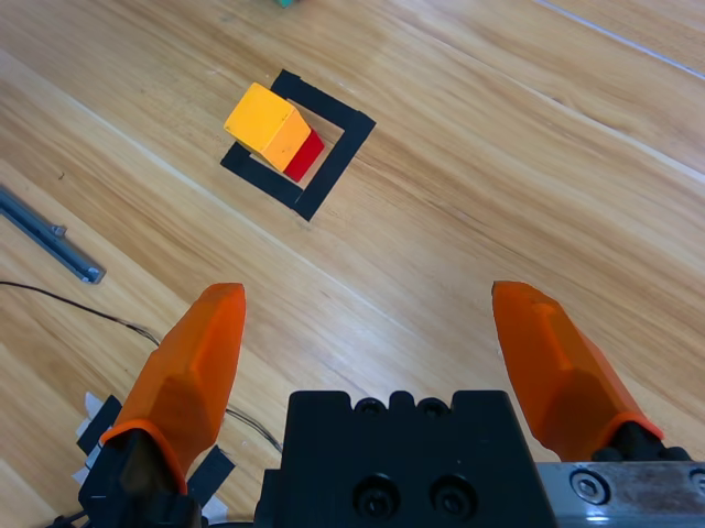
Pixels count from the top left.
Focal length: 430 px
Comparing the grey metal strip at (x=50, y=237) and the yellow cube at (x=262, y=123), the more distant object is the grey metal strip.
Taking depth into account, the yellow cube at (x=262, y=123) and the surface at (x=331, y=136) are 8.5 cm apart.
A string stretched from the grey metal strip at (x=50, y=237) to the surface at (x=446, y=350) would measure 37.2 cm.
Along the camera's viewing axis, the surface at (x=399, y=429) is 7.9 cm out.
